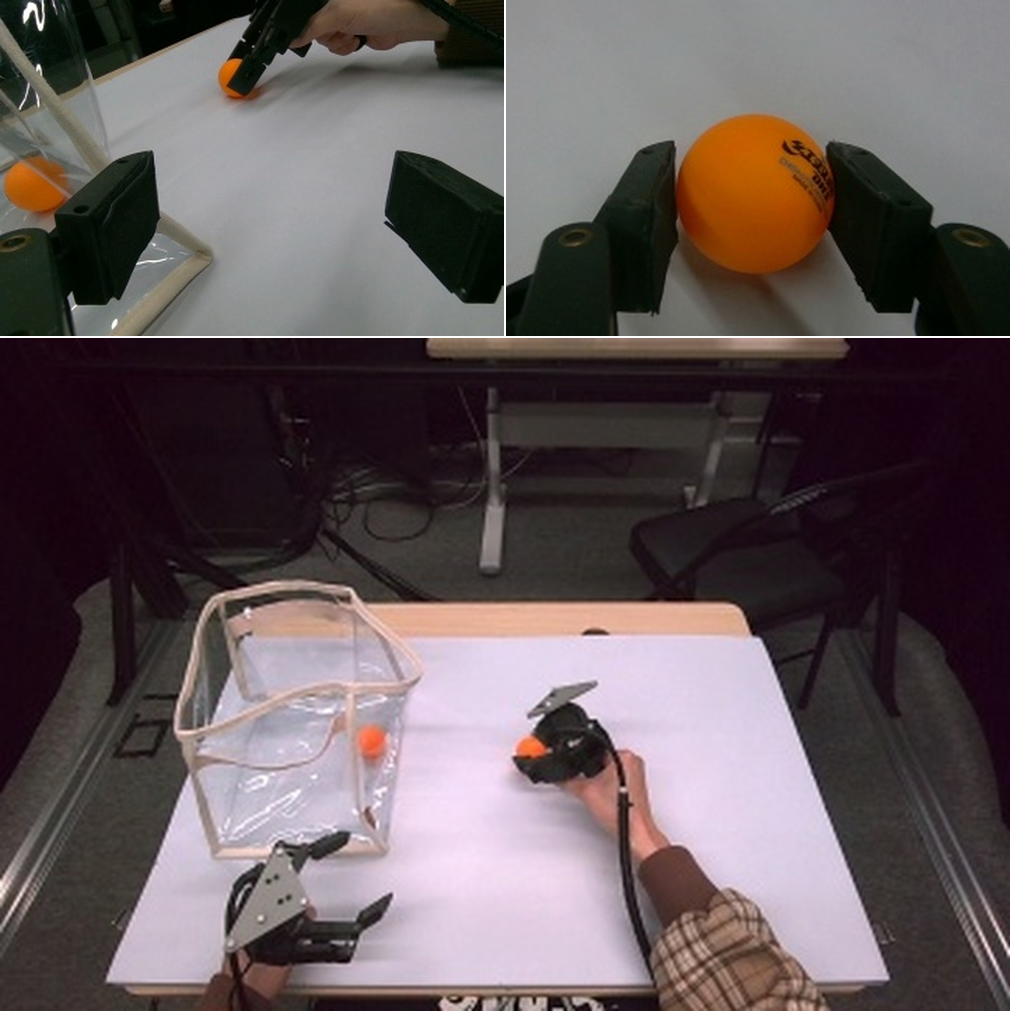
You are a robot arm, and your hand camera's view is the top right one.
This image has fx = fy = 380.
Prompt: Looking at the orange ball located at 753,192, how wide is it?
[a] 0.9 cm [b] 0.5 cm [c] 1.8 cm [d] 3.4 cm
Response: d

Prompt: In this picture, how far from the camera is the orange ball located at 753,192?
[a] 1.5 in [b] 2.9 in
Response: b

